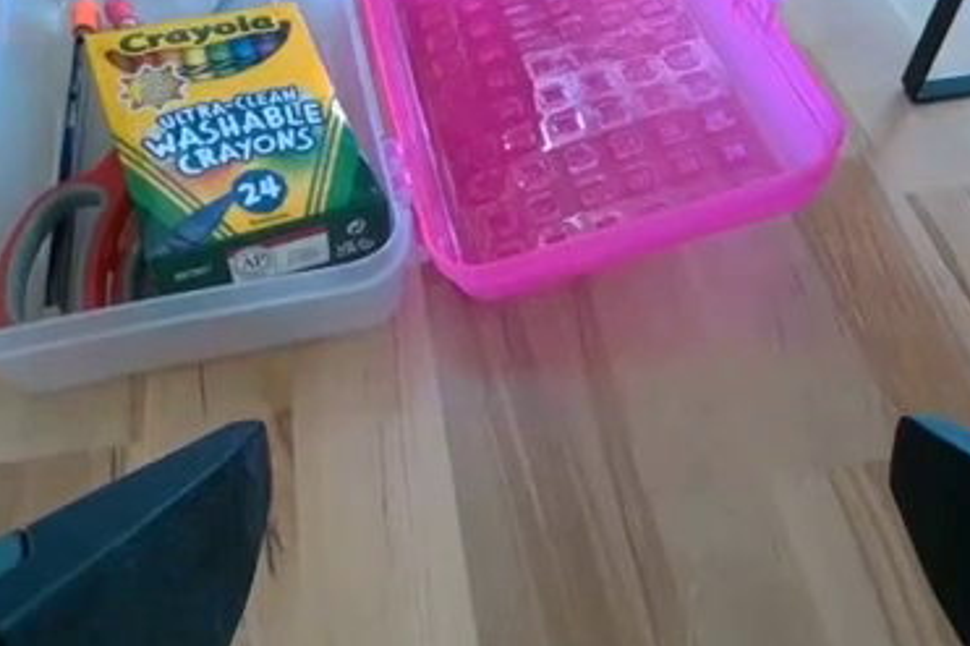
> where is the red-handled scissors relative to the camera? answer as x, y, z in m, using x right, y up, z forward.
[-0.125, 0.013, 0.266]
